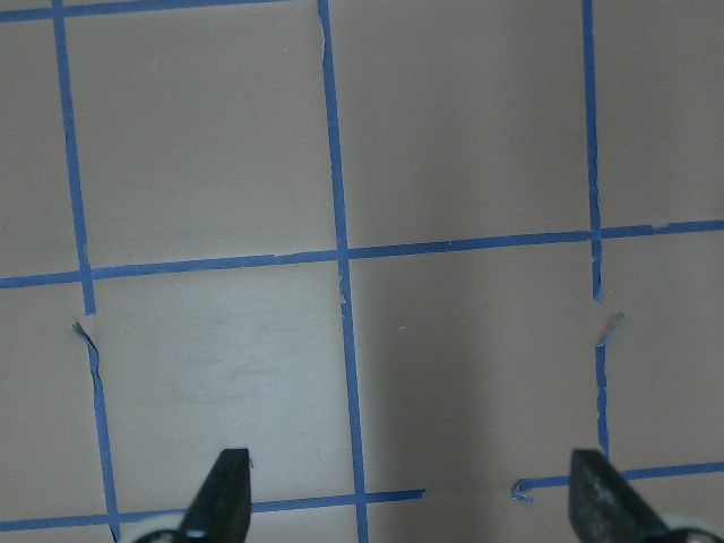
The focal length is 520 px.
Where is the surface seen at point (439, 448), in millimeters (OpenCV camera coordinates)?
(70, 173, 508)

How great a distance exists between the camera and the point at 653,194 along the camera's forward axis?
49.4cm

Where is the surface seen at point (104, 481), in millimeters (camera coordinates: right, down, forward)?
(-254, 204, 504)

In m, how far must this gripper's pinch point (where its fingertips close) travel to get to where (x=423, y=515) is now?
0.40

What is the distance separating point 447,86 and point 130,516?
51.0 centimetres

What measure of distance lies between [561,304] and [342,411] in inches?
9.20

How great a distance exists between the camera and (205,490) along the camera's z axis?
12.2 cm

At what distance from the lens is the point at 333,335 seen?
498mm

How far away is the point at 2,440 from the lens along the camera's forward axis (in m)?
0.50

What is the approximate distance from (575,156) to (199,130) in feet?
1.15

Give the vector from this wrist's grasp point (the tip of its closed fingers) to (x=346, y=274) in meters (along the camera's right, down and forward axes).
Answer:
(-0.031, -0.055, 0.333)

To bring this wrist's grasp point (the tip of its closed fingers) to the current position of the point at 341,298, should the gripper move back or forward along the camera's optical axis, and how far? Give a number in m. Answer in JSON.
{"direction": "forward", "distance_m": 0.334}

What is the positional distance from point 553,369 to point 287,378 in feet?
0.84

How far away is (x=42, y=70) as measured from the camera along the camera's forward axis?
0.47m

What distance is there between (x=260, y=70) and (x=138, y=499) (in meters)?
0.42

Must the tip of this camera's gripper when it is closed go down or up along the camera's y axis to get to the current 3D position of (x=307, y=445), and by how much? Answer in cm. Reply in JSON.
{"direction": "down", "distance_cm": 11.0}

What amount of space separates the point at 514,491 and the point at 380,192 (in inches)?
12.52

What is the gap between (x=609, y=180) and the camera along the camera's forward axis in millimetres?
492

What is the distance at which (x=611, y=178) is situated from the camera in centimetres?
49.2

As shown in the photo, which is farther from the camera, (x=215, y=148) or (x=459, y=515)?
(x=459, y=515)

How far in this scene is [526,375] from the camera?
50.5cm

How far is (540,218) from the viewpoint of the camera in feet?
1.62

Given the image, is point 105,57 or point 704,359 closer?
point 105,57

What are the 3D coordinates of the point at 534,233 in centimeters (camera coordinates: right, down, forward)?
(15.8, -3.5, 49.5)

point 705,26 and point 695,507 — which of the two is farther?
point 695,507
